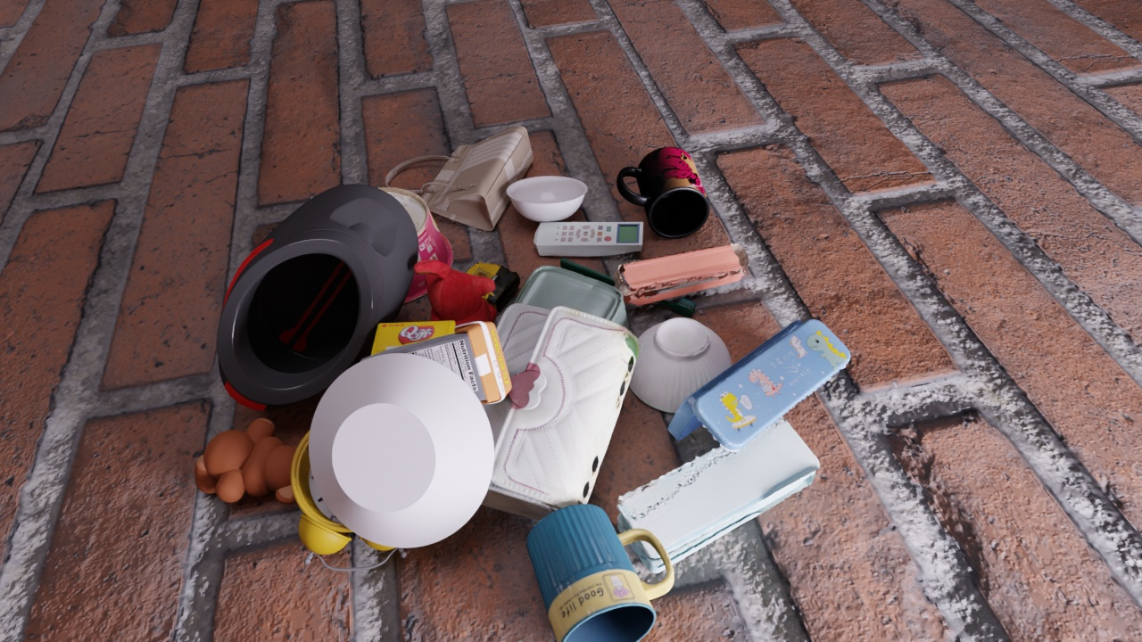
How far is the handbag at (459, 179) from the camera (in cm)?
119.0
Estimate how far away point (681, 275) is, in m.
0.965
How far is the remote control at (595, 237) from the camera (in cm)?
107.9
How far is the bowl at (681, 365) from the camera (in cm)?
89.7
